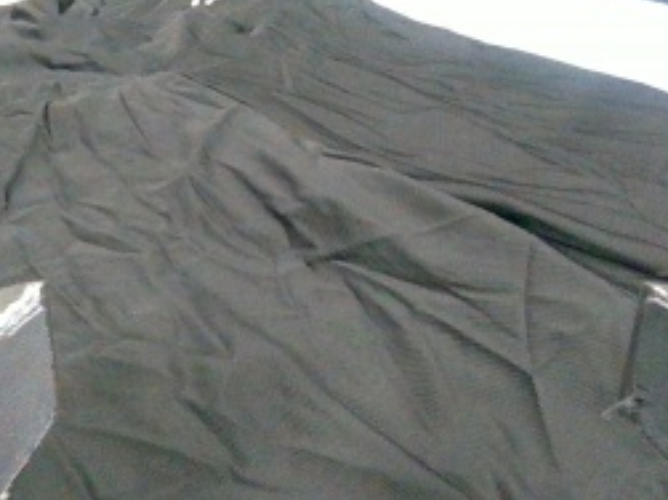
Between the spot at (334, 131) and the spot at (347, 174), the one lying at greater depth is the spot at (334, 131).
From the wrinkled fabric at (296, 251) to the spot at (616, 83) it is 25.1 centimeters.
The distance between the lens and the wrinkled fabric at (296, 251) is 21.2 centimeters.
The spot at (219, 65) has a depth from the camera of 30.4 centimeters.
